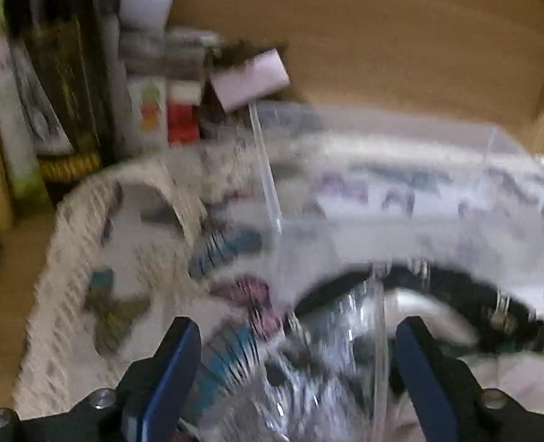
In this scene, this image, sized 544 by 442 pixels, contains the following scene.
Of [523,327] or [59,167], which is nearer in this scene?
[523,327]

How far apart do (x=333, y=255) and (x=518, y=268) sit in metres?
0.16

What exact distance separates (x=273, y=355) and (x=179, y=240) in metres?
0.16

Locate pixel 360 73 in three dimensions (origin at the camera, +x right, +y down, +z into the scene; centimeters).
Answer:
(10.9, -18.6, 44.3)

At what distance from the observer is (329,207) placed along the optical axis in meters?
0.33

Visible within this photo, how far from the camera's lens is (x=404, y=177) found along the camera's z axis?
0.39 m

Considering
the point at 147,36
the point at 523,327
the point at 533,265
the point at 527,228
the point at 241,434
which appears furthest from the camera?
the point at 147,36

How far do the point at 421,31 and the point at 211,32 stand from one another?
0.26 meters

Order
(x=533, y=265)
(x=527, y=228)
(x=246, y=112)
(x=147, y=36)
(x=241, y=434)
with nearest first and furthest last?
1. (x=241, y=434)
2. (x=527, y=228)
3. (x=533, y=265)
4. (x=147, y=36)
5. (x=246, y=112)

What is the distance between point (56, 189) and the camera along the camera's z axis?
0.26 meters

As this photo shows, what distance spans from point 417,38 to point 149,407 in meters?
0.49

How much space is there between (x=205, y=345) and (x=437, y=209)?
0.26 metres

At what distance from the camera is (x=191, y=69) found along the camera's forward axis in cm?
30.4

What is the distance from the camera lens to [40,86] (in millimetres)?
208

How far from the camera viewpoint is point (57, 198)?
269 millimetres

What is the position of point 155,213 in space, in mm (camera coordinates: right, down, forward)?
(-91, -6, 288)

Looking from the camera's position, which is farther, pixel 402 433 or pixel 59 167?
pixel 59 167

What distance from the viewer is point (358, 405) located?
12.3 centimetres

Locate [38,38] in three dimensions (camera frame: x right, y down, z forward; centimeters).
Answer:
(-15.1, -11.6, 18.9)

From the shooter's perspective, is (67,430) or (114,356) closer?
(67,430)

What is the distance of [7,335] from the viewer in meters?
0.19

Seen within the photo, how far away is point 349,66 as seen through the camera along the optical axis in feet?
1.43

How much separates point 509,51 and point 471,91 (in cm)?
9.2
